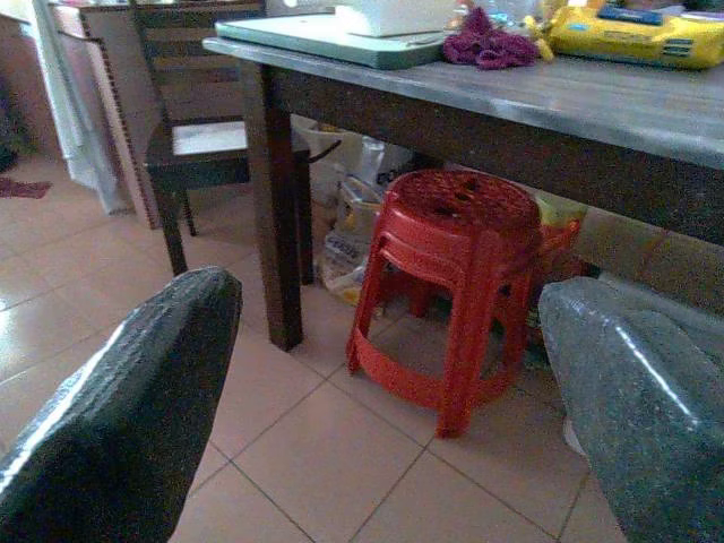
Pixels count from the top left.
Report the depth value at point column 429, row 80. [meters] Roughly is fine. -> 0.56 metres
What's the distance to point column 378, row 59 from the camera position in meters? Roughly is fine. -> 0.60 metres
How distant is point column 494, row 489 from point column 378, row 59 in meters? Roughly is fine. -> 0.79 metres
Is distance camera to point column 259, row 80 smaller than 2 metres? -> yes
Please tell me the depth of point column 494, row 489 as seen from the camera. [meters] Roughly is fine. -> 0.88 metres
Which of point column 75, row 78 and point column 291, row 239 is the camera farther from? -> point column 75, row 78
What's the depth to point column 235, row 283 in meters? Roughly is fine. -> 0.10 metres
